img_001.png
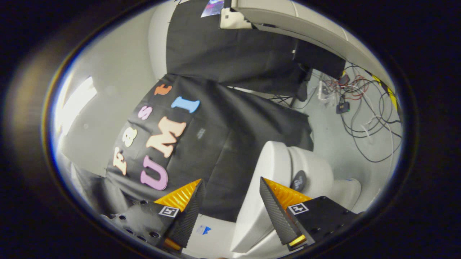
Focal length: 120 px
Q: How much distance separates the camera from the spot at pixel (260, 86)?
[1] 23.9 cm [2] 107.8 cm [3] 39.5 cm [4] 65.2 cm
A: 2
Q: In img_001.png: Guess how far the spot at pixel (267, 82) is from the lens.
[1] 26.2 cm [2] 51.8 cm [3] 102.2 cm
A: 3
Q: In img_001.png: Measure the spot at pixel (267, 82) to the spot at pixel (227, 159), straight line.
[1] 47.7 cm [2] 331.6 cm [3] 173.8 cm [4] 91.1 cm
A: 4
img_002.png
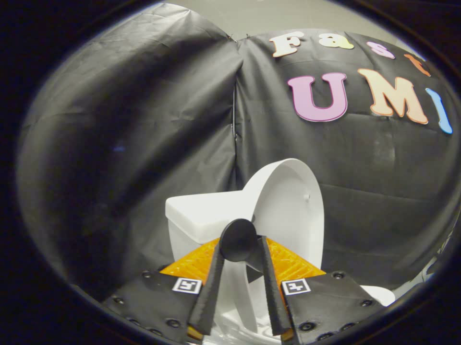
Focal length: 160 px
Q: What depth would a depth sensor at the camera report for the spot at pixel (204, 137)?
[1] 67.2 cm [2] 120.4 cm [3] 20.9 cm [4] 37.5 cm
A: 1
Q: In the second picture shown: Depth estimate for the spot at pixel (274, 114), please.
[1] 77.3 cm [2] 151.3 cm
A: 1
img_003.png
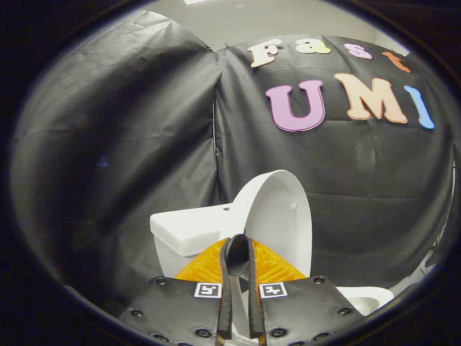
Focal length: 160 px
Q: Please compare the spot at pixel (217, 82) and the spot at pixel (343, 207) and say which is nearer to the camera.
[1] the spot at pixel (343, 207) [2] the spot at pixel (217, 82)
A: 1
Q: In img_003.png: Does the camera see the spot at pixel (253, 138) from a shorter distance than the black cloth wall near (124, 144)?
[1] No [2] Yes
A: 1
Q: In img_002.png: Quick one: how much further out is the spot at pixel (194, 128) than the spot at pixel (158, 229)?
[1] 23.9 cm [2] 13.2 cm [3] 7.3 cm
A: 2
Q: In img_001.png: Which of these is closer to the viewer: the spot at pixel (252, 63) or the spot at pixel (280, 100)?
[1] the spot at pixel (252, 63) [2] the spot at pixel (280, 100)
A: 1
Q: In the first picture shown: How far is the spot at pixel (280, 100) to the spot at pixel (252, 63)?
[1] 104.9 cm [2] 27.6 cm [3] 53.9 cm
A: 3
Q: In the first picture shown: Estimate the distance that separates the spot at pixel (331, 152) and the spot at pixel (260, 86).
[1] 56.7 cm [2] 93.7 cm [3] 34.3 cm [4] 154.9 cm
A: 2
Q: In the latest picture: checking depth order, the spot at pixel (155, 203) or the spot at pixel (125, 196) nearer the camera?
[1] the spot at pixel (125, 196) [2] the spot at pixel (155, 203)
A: 1
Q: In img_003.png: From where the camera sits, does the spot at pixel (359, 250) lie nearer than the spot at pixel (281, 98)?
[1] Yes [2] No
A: 1
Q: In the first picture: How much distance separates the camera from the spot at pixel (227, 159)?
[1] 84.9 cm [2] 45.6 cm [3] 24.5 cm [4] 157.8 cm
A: 1
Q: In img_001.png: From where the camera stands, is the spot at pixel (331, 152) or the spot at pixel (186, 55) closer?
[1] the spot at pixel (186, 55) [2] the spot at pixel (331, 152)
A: 2
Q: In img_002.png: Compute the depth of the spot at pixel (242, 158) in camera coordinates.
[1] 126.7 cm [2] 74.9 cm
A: 2
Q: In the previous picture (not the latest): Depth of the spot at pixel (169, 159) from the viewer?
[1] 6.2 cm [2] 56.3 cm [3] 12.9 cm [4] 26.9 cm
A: 2
